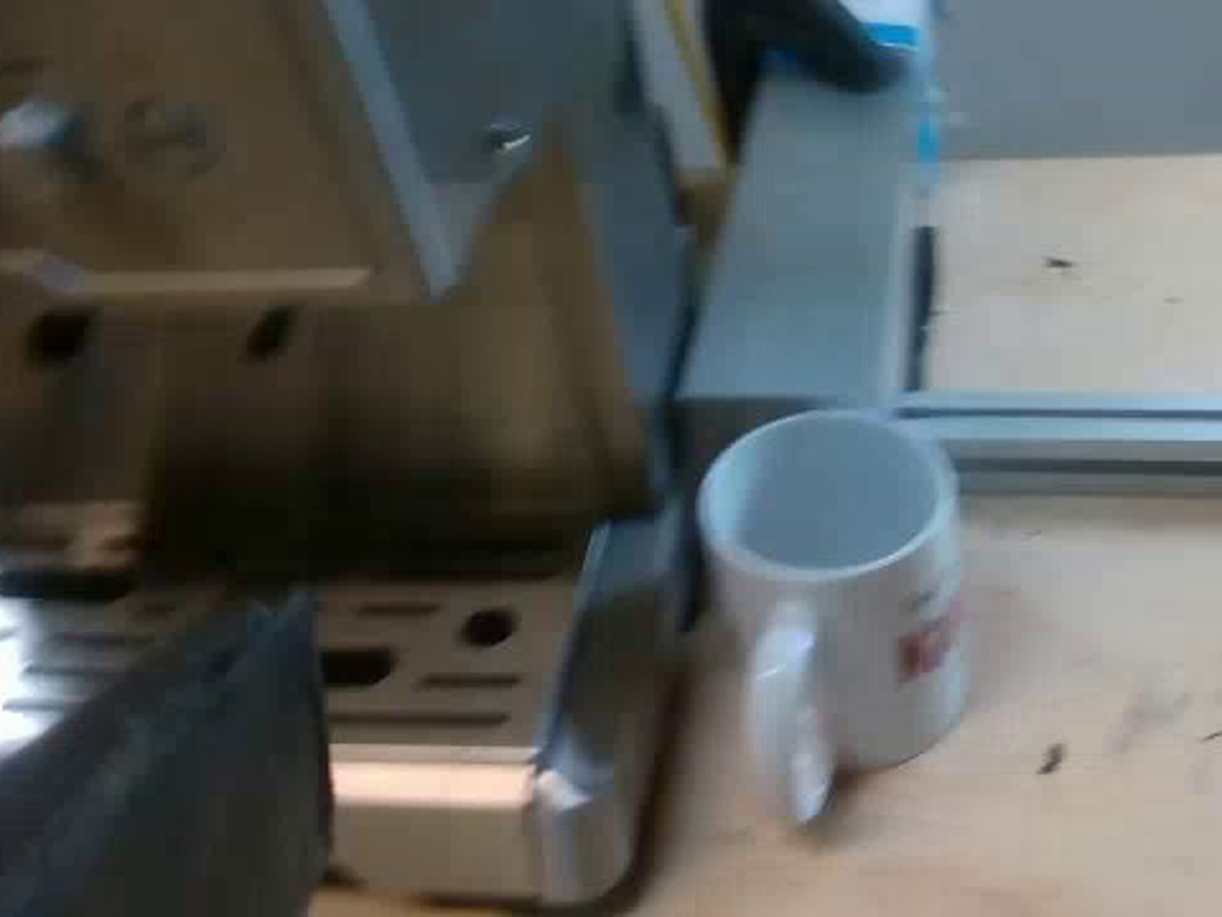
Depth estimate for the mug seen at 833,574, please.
The mug seen at 833,574 sits about 45.5 cm away.

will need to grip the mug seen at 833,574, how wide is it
That'd be about 6.9 cm.

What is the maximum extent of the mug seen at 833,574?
close to 11.8 cm

